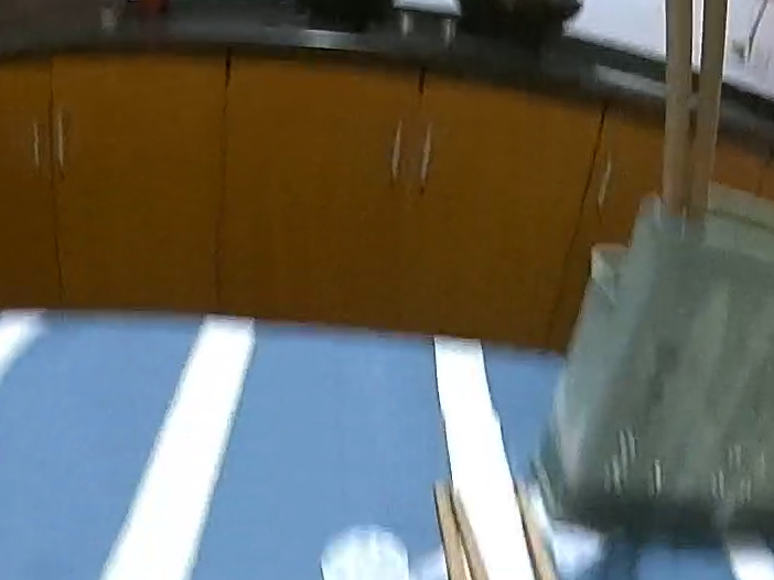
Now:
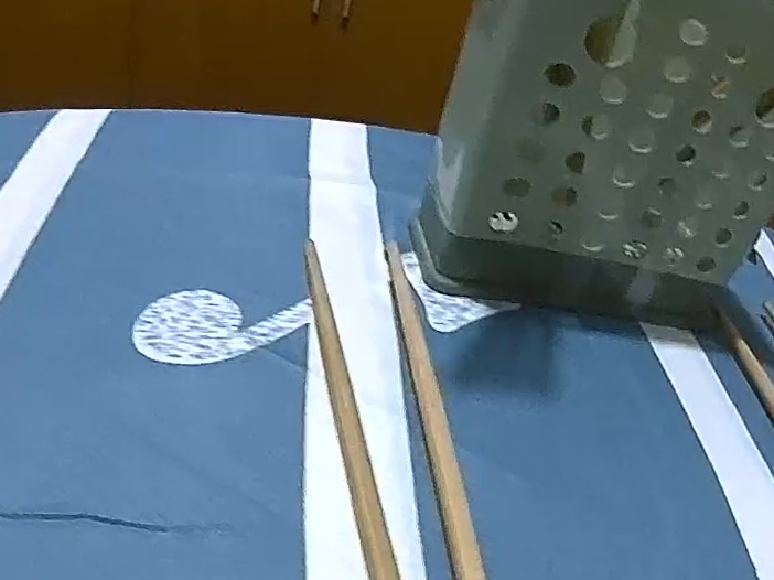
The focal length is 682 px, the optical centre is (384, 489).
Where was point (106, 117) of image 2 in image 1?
[252, 334]
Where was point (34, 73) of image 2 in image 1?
[126, 226]
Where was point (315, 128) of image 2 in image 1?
[439, 352]
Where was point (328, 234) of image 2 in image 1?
[466, 473]
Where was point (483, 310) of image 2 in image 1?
[597, 543]
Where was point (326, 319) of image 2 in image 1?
[477, 560]
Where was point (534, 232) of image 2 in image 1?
[641, 477]
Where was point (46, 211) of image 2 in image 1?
[219, 440]
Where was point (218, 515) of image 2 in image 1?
out of view
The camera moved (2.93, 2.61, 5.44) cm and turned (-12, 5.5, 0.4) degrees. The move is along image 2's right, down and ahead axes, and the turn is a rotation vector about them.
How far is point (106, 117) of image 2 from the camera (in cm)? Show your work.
Match in image 1: (252, 334)
Lens distortion: too large to triangulate
Depth by eye ≈ 28.5 cm
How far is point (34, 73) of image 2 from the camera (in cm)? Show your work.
Match in image 1: (126, 226)
Lens distortion: too large to triangulate
Depth by eye ≈ 106.0 cm
